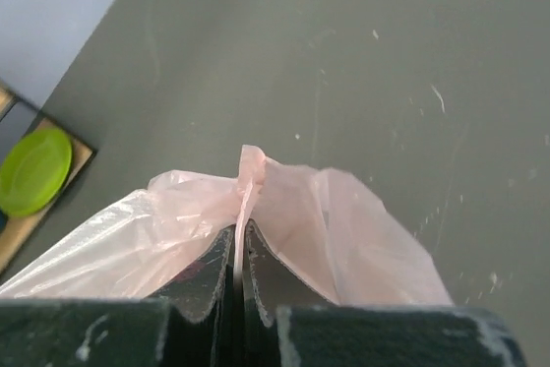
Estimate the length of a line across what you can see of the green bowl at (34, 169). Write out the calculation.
Physical size ≈ 15.5 cm
Edge pixels: (4, 212), (64, 131)
Size in the image = √((64 - 4)² + (212 - 131)²) = 101 px
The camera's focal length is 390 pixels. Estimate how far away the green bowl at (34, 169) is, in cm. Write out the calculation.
Depth = focal length × physical size / size in the image = 390 × 15.5 / 101 = 59.9 cm
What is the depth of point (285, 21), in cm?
61.3
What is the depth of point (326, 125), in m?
0.508
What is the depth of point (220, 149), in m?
0.552
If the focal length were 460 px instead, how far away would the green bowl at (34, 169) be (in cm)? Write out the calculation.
Depth = focal length × physical size / size in the image = 460 × 15.5 / 101 = 70.6 cm
